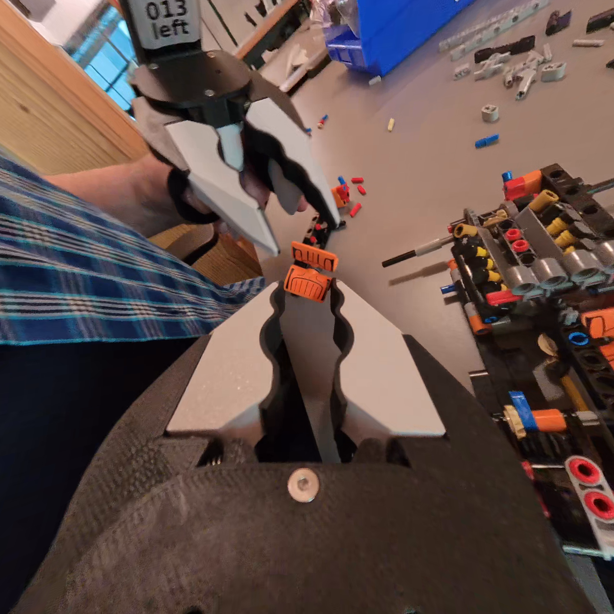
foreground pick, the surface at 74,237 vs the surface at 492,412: The surface at 492,412
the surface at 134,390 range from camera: 0.16m
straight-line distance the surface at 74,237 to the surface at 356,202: 0.24m
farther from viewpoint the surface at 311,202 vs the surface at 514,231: The surface at 311,202
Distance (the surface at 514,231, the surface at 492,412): 0.09m
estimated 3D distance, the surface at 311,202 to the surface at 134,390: 0.16m
